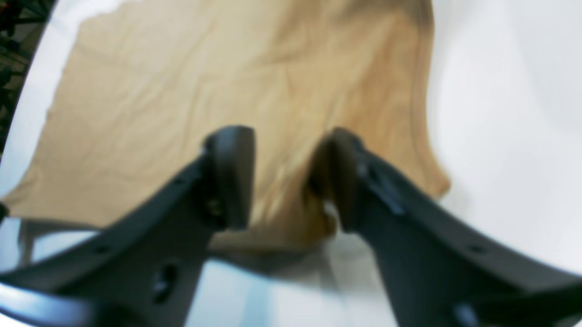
**Question:** Which one is farther, camera-wise: pixel [180, 104] or pixel [566, 241]? Tell me briefly.
**Answer:** Pixel [180, 104].

**Question:** Estimate depth: pixel [62, 177]. Tell me briefly.
**Answer:** Depth: 37.6 cm.

**Question:** depth of pixel [428, 184]
Tell me briefly.
**Answer:** Somewhere near 16.6 cm.

**Question:** For pixel [217, 26] and pixel [433, 94], whose distance to the camera is larger? Tell me briefly.
**Answer:** The farther one is pixel [217, 26].

**Question:** Quick one: depth of pixel [342, 269]? Tell me briefly.
**Answer:** About 18.2 cm.

**Question:** Any idea how far pixel [180, 104] is from pixel [342, 269]? Tell me briefly.
**Answer:** About 26.2 cm apart.

